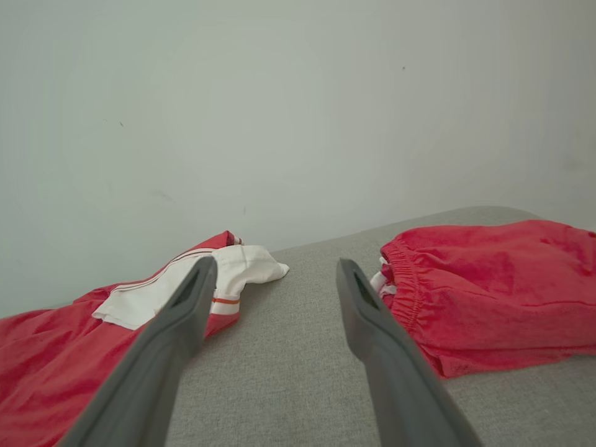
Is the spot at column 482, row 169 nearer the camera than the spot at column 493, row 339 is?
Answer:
No.
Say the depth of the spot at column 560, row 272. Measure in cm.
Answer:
19.9 centimeters.
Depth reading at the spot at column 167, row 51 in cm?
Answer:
51.0 centimeters.
